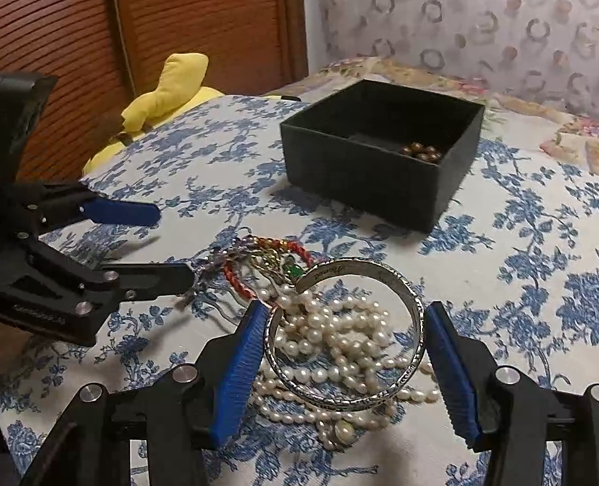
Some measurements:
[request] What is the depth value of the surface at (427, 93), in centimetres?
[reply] 27.1
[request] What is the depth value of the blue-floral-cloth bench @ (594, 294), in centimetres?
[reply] 15.6
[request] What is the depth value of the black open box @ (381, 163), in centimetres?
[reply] 20.6
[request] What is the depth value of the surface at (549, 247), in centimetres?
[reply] 19.3
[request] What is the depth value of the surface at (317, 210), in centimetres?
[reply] 25.4
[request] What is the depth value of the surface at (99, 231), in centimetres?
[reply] 27.4
